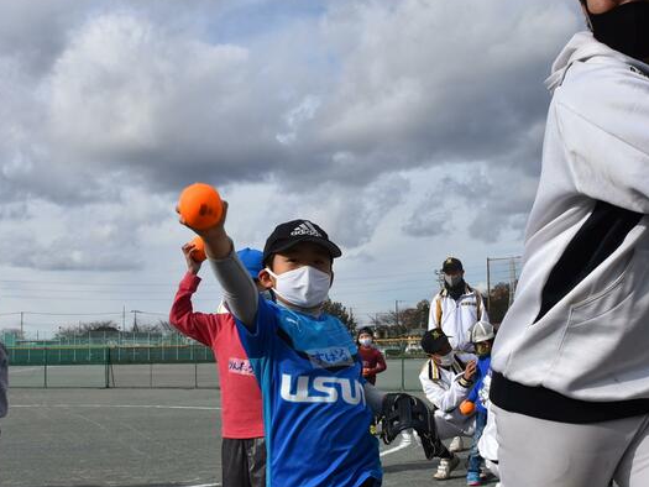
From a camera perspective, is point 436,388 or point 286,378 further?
point 436,388

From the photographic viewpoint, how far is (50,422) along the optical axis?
16096 mm

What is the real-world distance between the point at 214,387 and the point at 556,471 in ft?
90.5

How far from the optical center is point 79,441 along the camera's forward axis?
1265 cm

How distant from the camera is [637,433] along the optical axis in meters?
2.10

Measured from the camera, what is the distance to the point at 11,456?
1102 cm

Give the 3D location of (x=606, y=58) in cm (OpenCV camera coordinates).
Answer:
(73, -48, 216)

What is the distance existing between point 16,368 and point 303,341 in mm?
44463

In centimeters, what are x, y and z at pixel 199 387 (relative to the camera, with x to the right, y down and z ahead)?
(-410, 478, 2877)

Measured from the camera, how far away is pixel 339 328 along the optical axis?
380cm

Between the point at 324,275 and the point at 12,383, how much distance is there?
108 ft

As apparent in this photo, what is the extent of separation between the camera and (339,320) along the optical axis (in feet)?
13.3

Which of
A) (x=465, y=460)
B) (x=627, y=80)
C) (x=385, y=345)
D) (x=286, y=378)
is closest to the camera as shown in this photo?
(x=627, y=80)

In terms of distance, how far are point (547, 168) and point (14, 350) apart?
1967 inches

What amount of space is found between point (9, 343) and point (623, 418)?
4960 centimetres

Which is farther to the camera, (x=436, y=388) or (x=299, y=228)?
(x=436, y=388)

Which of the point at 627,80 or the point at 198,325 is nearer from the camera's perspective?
the point at 627,80

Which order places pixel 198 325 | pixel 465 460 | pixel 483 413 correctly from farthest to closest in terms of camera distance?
pixel 465 460, pixel 483 413, pixel 198 325

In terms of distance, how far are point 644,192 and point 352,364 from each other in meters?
1.98

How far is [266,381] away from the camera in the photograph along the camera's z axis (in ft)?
11.4

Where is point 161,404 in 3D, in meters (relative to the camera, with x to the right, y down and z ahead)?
(-3.80, 3.80, 20.47)

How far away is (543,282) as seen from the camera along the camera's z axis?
2.14m

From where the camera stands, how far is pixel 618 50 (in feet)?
7.37
